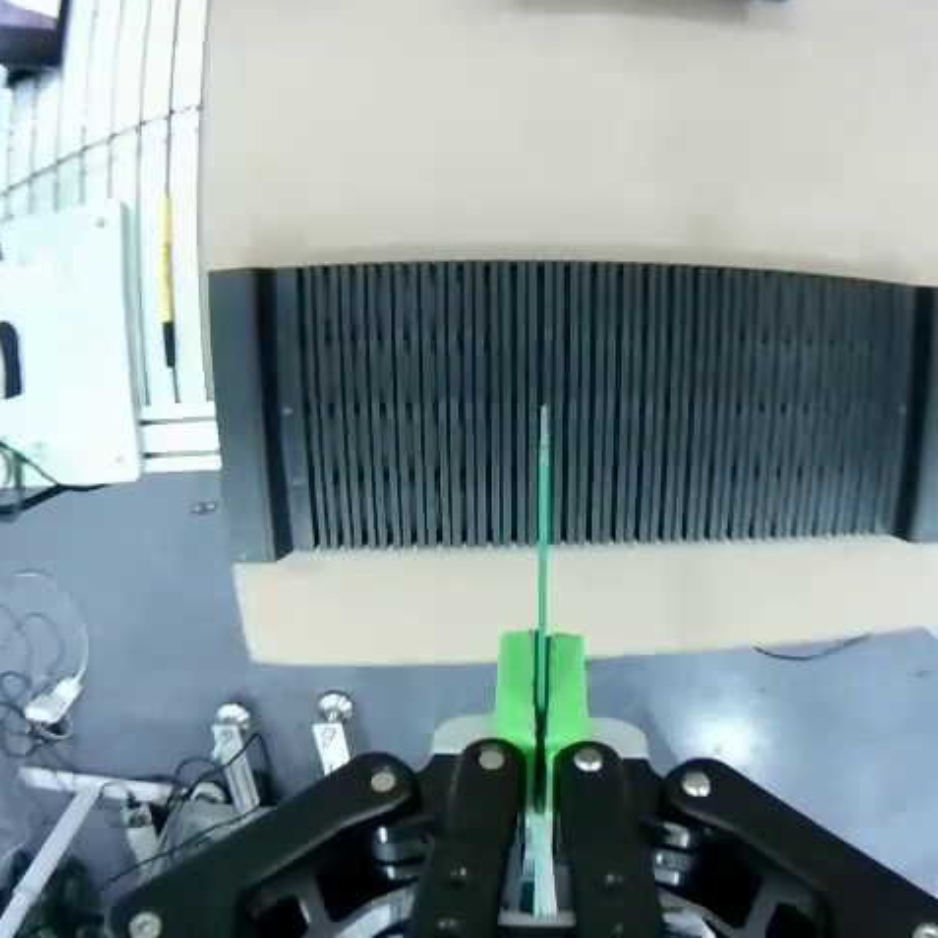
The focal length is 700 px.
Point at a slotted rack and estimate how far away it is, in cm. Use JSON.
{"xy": [726, 408], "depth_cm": 43.2}
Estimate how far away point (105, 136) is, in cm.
48.7
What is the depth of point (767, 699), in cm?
158.4
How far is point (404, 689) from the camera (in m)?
1.496
